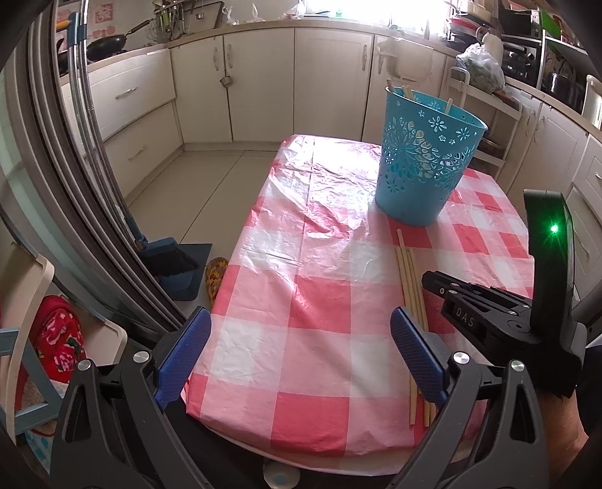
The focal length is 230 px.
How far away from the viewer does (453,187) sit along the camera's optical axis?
0.772 feet

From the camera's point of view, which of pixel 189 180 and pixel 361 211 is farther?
pixel 189 180

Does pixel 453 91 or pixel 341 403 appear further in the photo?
pixel 453 91

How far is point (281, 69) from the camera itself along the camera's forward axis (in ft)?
2.97

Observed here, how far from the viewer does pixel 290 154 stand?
15.29 inches

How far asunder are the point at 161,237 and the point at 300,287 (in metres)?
0.86

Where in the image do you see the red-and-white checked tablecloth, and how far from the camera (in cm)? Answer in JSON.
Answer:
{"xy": [320, 293], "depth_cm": 21.4}

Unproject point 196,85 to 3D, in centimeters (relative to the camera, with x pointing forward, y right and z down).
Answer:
(98.4, -57.7, -89.4)

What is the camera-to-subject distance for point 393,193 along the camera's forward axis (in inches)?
10.70

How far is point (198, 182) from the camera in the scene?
1099 millimetres

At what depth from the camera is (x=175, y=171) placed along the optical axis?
1.18 metres

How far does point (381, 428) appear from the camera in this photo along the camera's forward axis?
0.13 metres

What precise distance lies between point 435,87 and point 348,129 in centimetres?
53.4

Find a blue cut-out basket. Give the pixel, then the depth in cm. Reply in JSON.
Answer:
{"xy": [425, 158], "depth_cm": 20.9}

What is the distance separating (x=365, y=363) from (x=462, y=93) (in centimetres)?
108.9

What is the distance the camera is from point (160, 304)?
41.7 centimetres

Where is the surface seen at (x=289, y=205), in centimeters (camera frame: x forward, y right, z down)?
(29.7, -1.3, -5.1)

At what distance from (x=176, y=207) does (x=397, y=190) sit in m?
1.00

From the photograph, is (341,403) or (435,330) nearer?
(341,403)
